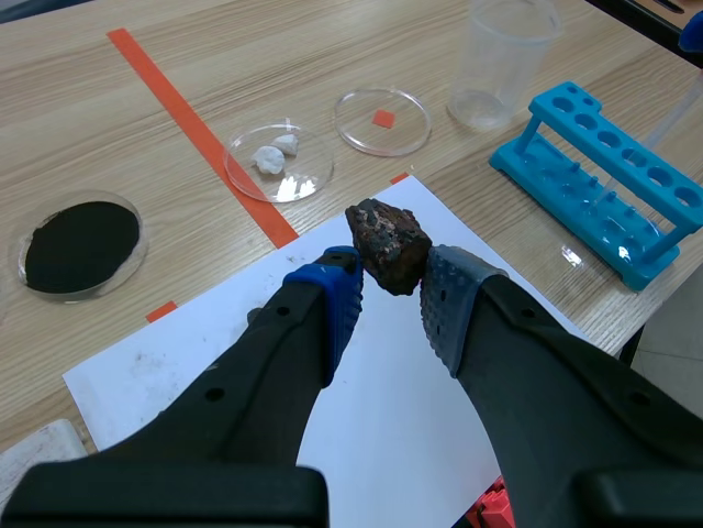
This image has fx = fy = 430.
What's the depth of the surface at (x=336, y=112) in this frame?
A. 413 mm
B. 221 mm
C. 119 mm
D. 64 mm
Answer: A
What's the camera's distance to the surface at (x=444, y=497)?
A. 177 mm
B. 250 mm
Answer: B
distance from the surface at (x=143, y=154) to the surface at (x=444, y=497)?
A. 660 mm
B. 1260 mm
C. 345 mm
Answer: C
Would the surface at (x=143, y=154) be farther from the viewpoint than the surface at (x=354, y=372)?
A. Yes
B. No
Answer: A
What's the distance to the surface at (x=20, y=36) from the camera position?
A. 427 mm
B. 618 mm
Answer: A
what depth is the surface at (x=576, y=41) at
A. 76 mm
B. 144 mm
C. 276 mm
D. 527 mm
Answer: D
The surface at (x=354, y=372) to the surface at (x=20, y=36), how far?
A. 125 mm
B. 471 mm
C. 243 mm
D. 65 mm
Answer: B
